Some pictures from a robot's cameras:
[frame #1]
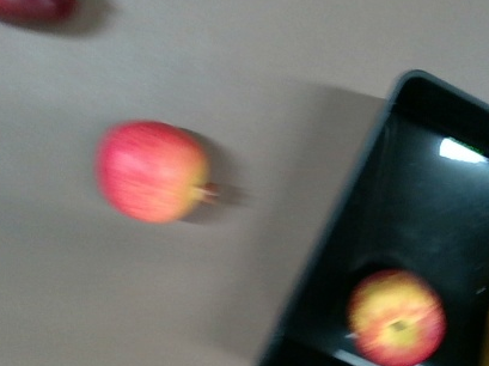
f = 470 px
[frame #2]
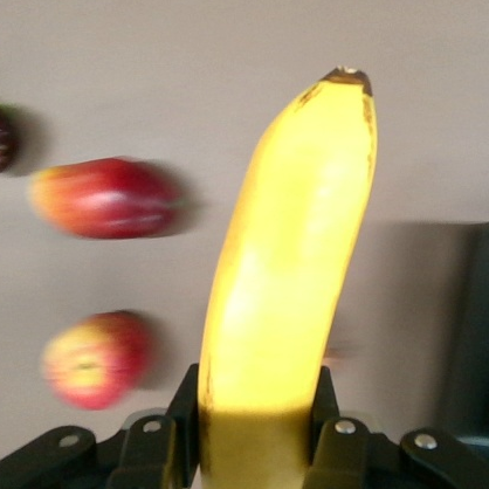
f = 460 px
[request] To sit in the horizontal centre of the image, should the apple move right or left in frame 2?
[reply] Right.
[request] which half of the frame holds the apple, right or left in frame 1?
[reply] Right.
